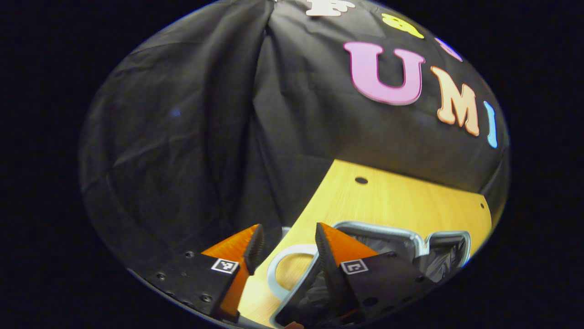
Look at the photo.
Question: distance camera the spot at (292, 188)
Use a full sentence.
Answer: The camera sees the spot at (292, 188) at a depth of 81.9 centimetres.

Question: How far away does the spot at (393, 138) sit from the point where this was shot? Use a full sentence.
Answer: The z-distance from the camera to the spot at (393, 138) is 46.9 centimetres.

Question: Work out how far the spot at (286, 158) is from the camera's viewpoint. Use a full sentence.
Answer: From where the picture was taken, the spot at (286, 158) is about 73.8 centimetres away.

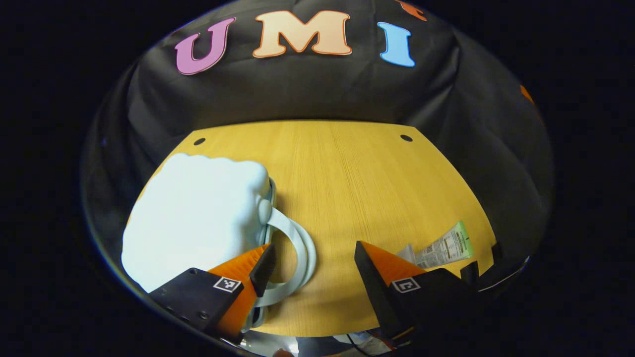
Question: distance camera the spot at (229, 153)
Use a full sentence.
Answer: The camera sees the spot at (229, 153) at a depth of 43.8 centimetres.

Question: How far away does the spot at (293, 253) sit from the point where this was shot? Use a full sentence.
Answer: The z-distance from the camera to the spot at (293, 253) is 23.5 centimetres.

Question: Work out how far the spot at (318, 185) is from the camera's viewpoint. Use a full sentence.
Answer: From where the picture was taken, the spot at (318, 185) is about 35.2 centimetres away.

